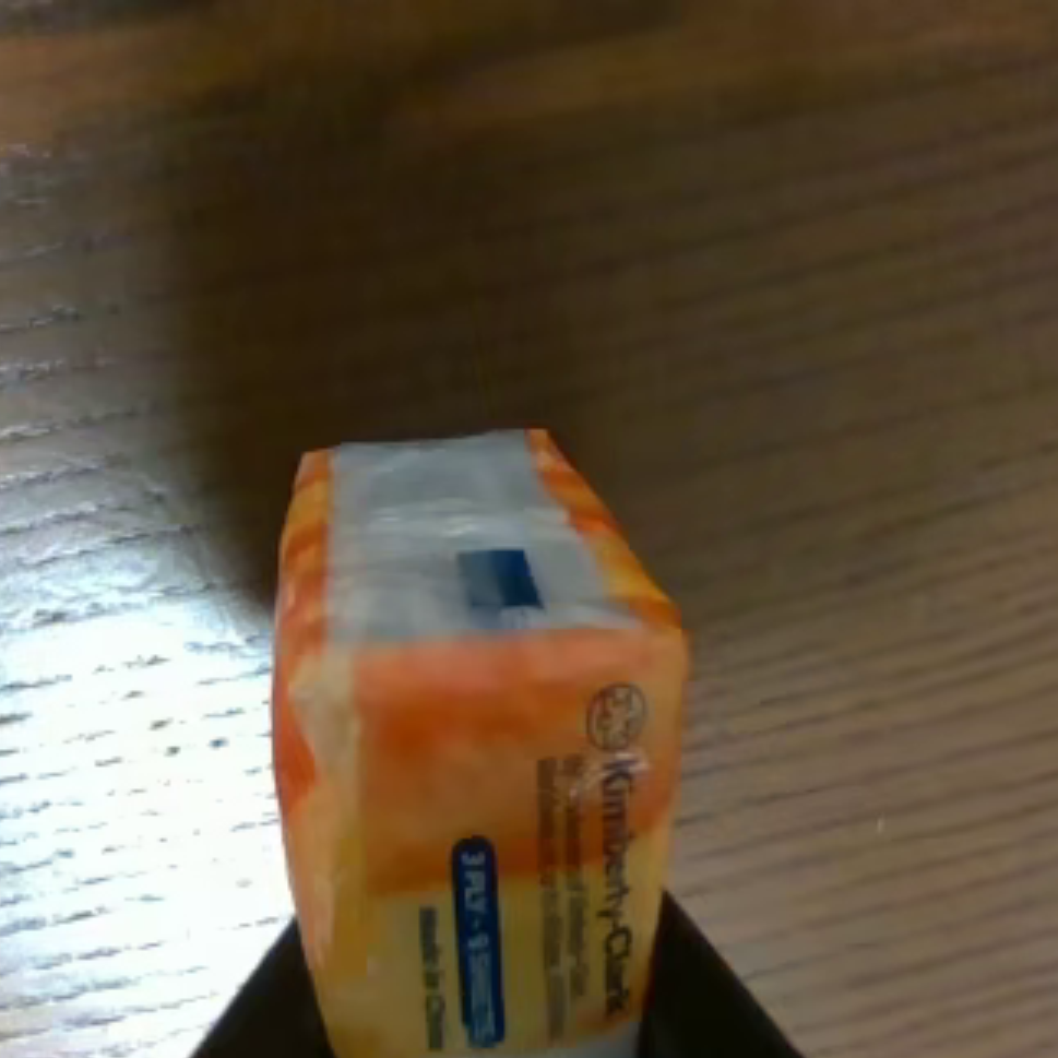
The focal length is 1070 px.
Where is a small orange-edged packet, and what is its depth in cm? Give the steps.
Pixel: (483, 653)
Endpoints: (280, 804), (673, 804)
Span in the image = 673 - 280 = 393 px
Real span ≈ 2.5 cm
Distance = focal length * real span / span in the image = 1070 * 2.5 / 393 = 6.8 cm
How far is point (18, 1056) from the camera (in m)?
0.129
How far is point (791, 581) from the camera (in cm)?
11.8
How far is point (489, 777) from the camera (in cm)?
6.2
